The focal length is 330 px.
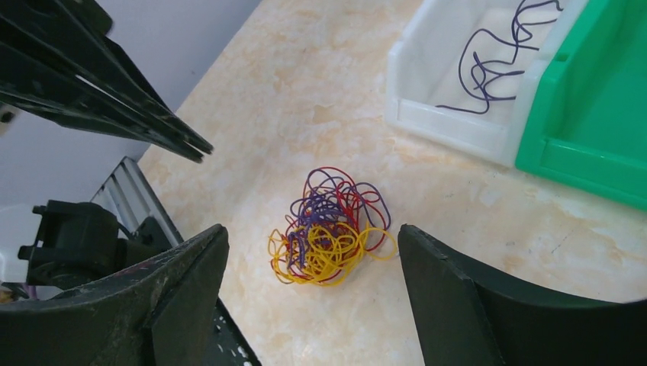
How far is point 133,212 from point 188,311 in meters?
0.515

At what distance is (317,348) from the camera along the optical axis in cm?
29.1

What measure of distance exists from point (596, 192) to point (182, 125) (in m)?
0.248

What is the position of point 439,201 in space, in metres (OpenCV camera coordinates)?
(0.101, 0.014, 0.288)

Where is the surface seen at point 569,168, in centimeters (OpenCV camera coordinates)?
(16.1, -1.1, 21.4)

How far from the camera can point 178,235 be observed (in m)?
0.458

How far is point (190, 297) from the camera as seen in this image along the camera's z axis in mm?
104

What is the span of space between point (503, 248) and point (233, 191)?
321mm

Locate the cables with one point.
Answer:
(333,228)

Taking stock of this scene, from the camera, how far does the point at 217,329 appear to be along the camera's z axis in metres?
0.356

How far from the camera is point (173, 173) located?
0.530m

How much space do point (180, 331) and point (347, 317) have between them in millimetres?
214

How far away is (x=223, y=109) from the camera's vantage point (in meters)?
0.532

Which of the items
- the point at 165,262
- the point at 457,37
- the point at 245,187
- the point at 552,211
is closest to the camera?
the point at 165,262

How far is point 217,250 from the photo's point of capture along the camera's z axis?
0.435 feet

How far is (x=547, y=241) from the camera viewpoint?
0.770 ft

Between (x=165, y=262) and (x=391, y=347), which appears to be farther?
(x=391, y=347)

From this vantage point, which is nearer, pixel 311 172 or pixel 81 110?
pixel 81 110
